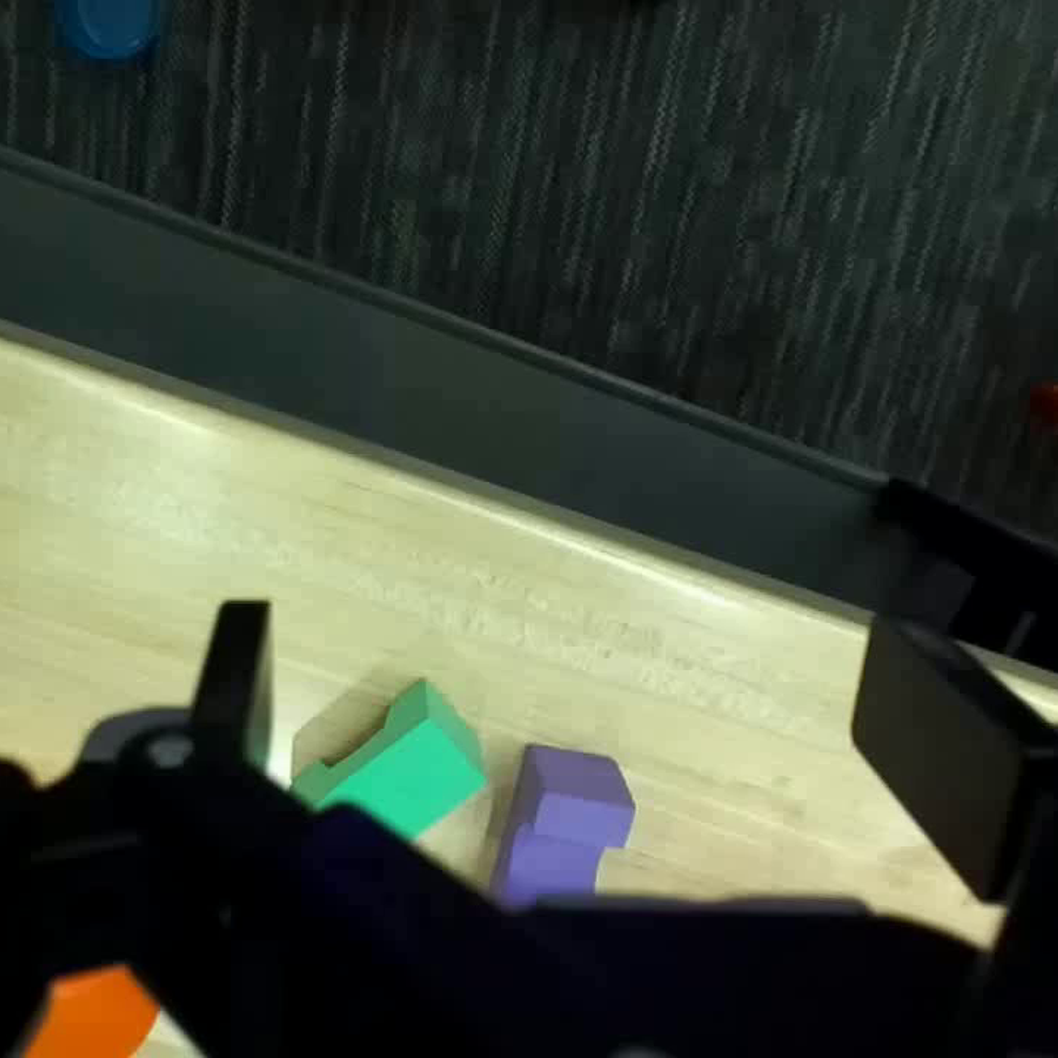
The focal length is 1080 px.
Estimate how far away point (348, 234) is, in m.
1.37
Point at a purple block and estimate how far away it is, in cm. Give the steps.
Pixel: (565, 813)
Opposite edges: (507, 817), (624, 847)
Size in the image = √((624 − 507)² + (847 − 817)²) = 121 px
Actual size ≈ 4.6 cm
Distance = focal length × actual size / size in the image = 1080 × 4.6 / 121 = 41.1 cm
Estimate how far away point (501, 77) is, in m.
1.31
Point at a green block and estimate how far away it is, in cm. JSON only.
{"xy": [401, 772], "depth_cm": 41.2}
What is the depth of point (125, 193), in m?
1.35
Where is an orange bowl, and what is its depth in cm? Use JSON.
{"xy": [97, 1008], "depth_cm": 47.7}
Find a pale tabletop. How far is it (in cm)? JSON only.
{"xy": [19, 509], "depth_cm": 42.6}
